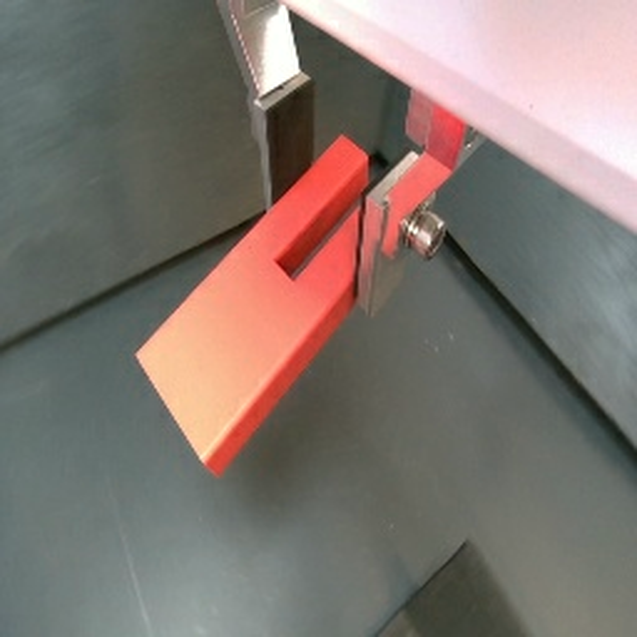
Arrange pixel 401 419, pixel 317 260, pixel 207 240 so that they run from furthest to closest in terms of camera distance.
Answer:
1. pixel 207 240
2. pixel 401 419
3. pixel 317 260

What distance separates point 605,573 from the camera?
194 mm

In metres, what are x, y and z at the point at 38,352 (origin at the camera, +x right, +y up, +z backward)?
(-0.166, -0.015, -0.234)

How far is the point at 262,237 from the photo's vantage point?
0.140 meters

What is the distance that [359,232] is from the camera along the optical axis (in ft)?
0.440

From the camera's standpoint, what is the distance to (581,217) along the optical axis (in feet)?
0.775

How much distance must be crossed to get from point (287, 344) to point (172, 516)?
0.119 metres

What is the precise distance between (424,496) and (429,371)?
0.194ft

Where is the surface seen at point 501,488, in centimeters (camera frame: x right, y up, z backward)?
(10.4, -7.0, -21.0)

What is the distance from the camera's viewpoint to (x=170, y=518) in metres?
0.196

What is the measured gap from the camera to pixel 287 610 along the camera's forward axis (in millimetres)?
180

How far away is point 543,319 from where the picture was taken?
0.796 ft

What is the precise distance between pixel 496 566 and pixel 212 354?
0.166 metres

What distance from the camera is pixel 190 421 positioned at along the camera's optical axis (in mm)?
116

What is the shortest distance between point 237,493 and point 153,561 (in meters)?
0.046

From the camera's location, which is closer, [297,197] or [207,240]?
[297,197]

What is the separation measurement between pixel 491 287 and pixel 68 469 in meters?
0.273

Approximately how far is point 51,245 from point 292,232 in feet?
0.576

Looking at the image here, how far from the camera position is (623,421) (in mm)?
216

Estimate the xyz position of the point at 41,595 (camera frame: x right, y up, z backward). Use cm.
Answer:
(-12.5, -9.6, -17.8)

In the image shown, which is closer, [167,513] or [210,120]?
[167,513]

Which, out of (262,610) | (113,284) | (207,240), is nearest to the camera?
(262,610)

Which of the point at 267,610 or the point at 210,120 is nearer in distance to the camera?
the point at 267,610
